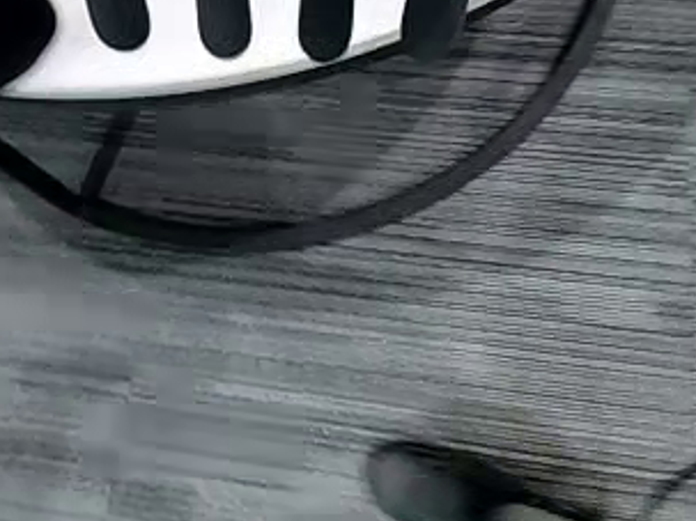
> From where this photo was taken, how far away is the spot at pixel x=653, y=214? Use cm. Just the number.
66.1
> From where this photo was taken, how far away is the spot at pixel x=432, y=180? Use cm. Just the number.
65.2
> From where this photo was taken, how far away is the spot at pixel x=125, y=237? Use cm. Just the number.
66.7
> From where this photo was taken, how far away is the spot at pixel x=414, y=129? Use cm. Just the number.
67.2
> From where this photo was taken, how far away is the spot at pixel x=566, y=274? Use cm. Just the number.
65.4
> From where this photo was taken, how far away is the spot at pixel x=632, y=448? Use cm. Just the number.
63.5
